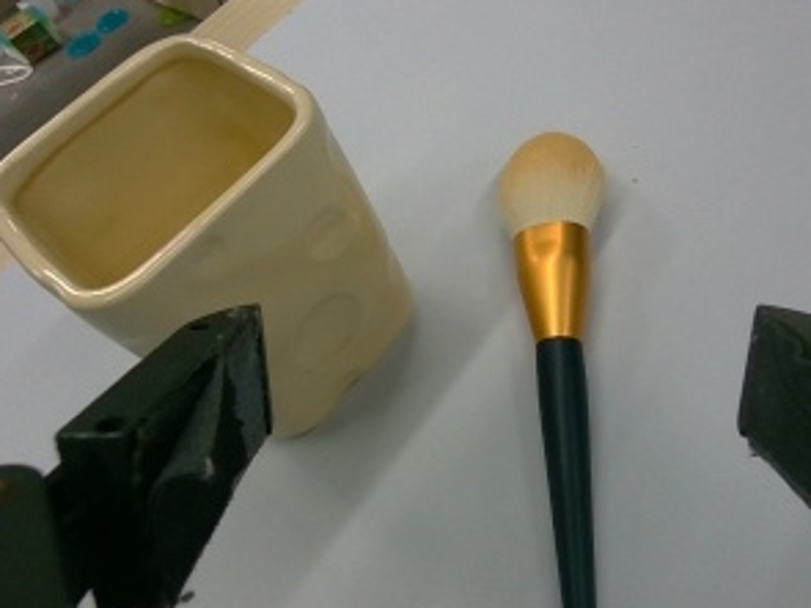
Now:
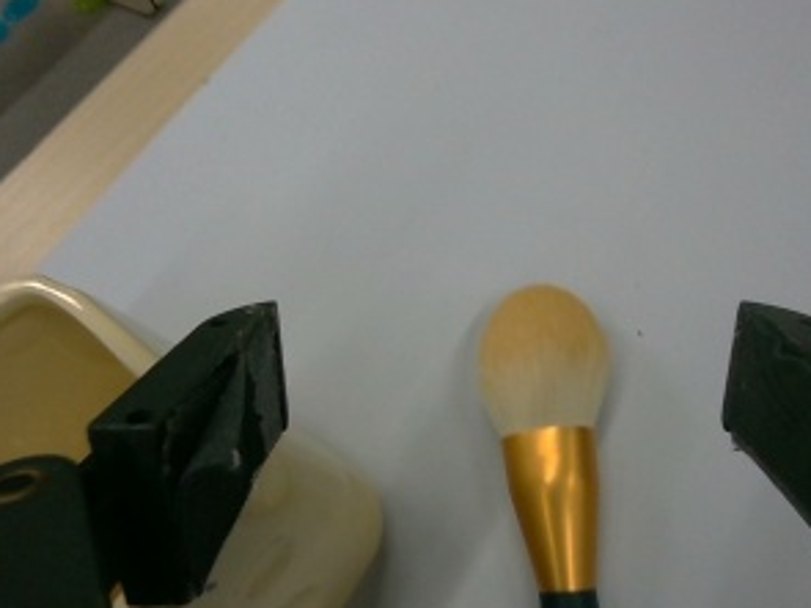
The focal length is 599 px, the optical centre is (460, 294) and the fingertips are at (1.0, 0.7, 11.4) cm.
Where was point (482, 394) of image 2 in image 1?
[501, 211]
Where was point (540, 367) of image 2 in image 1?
[546, 177]
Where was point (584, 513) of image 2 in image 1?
[575, 284]
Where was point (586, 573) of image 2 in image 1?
[574, 325]
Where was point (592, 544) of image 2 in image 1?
[582, 307]
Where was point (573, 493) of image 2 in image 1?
[566, 269]
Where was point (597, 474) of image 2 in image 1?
[591, 264]
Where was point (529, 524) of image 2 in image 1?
[529, 293]
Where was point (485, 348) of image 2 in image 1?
[504, 173]
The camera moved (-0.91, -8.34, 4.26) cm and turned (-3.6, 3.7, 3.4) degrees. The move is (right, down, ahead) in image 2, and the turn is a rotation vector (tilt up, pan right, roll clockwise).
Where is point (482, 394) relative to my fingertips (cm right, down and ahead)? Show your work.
Match in image 1: (501, 211)
Lens distortion: small
Corrected for the turn = (501, 211) rotated by (3.6, -3.7, -3.4) degrees = (456, 171)
Shift in y = 171 - 394 = -223 px
Pixels from centre = 171 - 294 = -123 px
Depth = (focal length * move down - pixels from centre * move ahead) / shift = (599 * (-8.34) - (-123) * 4.26) / (-223) = (-4995.66 - (-523.98)) / (-223) = -4471.68 / (-223) = 20.1 cm
Right of the camera = (x - centre x) * depth / focal length = (482 - 460) * 20.1 / 599 = 0.7 cm
Down from the camera = (y - centre y) * depth / focal length = (394 - 294) * 20.1 / 599 = 3.4 cm
Offset = (right, down, depth) - fingertips = (0.7, 3.4, 20.1) - (1.0, 0.7, 11.4) = (-0.3, 2.7, 8.7) cm
Between the fingers? no
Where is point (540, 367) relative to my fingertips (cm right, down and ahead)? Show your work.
Match in image 1: (546, 177)
Lens distortion: small
Corrected for the turn = (546, 177) rotated by (3.6, -3.7, -3.4) degrees = (500, 135)
Shift in y = 135 - 367 = -232 px
Pixels from centre = 135 - 294 = -159 px
Depth = (focal length * move down - pixels from centre * move ahead) / shift = (599 * (-8.34) - (-159) * 4.26) / (-232) = (-4995.66 - (-677.34)) / (-232) = -4318.32 / (-232) = 18.6 cm
Right of the camera = (x - centre x) * depth / focal length = (540 - 460) * 18.6 / 599 = 2.5 cm
Down from the camera = (y - centre y) * depth / focal length = (367 - 294) * 18.6 / 599 = 2.3 cm
Offset = (right, down, depth) - fingertips = (2.5, 2.3, 18.6) - (1.0, 0.7, 11.4) = (1.5, 1.6, 7.2) cm
Between the fingers? no
